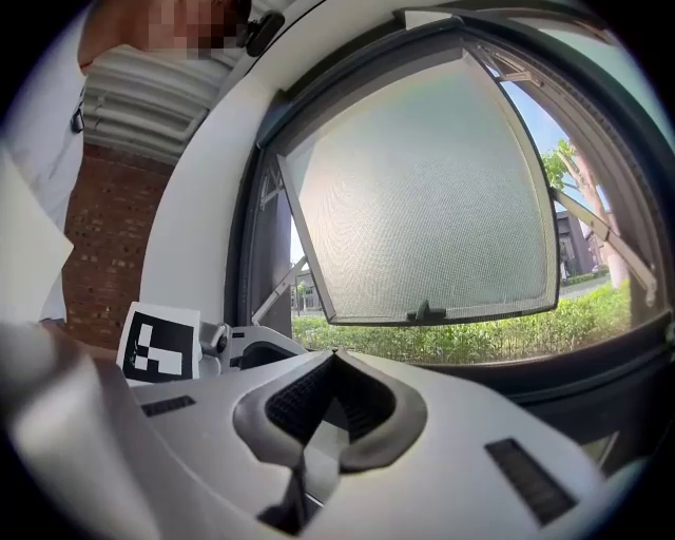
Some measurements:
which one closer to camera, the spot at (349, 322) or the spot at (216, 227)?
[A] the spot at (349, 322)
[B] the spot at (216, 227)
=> [B]
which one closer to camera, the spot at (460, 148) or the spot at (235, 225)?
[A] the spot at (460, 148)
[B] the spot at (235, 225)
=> [A]
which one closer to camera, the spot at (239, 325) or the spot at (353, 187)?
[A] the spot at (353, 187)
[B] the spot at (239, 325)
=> [B]
